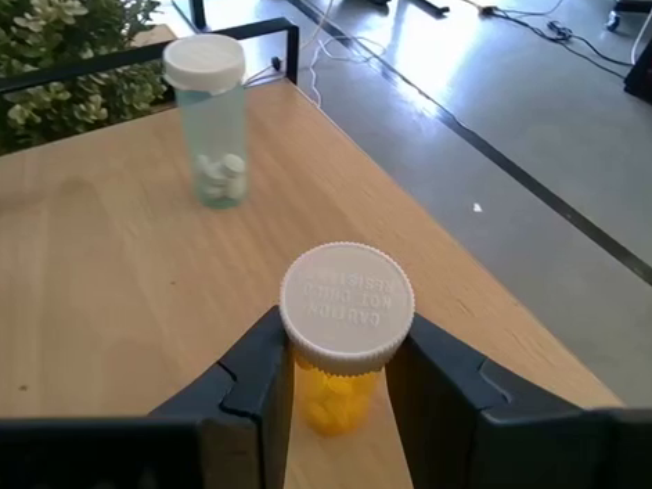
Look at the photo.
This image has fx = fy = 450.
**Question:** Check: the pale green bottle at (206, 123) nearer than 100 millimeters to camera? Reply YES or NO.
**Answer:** NO.

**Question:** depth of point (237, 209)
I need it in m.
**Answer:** Roughly 0.182 meters.

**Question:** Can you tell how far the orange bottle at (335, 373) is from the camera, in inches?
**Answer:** That's 3.4 inches.

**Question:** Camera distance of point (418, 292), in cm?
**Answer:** Maybe 16.5 centimeters.

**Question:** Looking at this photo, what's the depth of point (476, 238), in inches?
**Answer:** Approximately 60.8 inches.

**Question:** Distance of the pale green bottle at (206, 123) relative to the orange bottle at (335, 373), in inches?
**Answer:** It comes to 4.1 inches.

